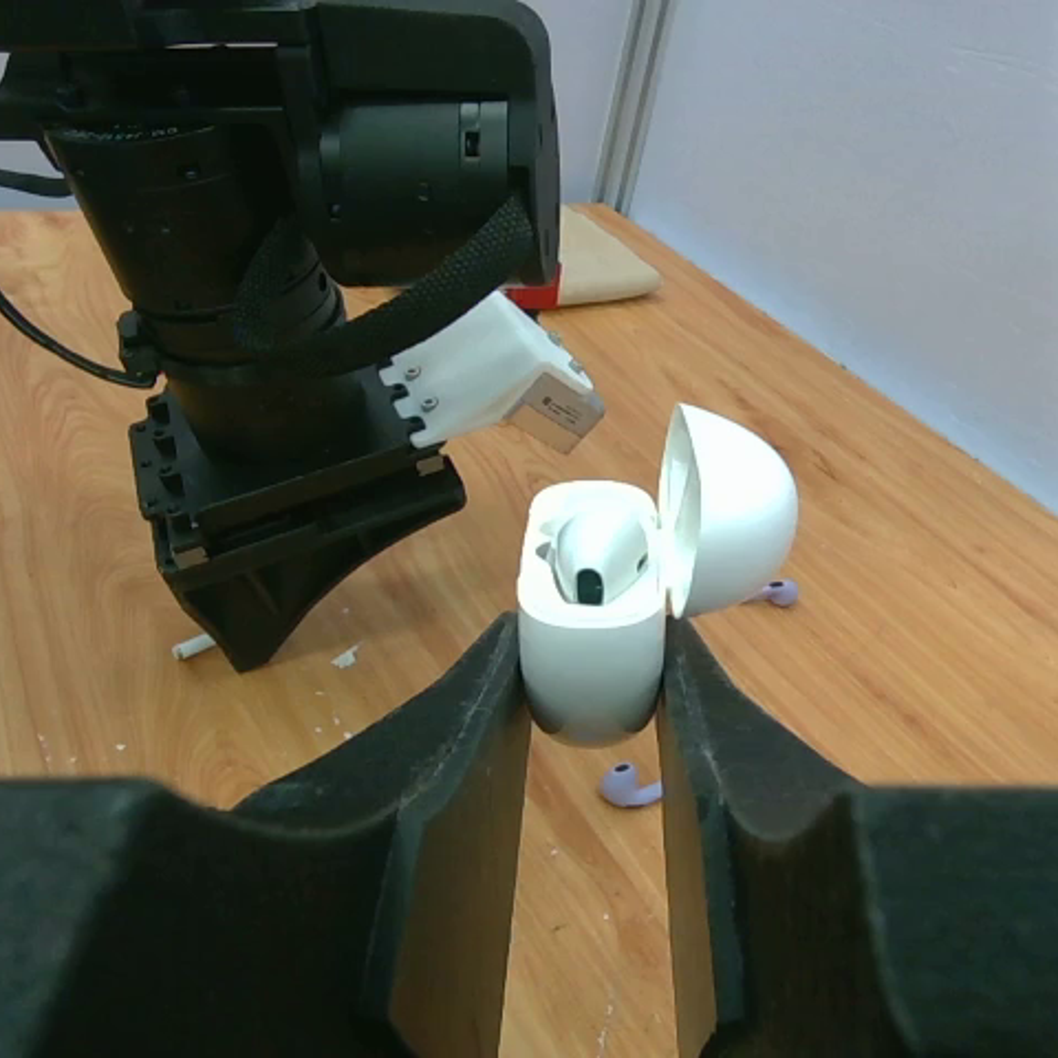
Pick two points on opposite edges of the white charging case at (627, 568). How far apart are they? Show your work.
Actual span ≈ 4.8 cm
Endpoints: (526, 686), (746, 430)
Span in pixels = √((746 - 526)² + (686 - 430)²) = 338 px
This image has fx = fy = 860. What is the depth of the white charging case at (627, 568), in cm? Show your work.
Distance from the camera = focal length × actual span / span in pixels = 860 × 4.8 / 338 = 12.2 cm
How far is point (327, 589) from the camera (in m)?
0.322
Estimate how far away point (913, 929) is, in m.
0.031
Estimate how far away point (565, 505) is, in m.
0.137
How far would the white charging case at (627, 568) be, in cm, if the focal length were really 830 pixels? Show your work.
Distance from the camera = focal length × actual span / span in pixels = 830 × 4.8 / 338 = 11.8 cm
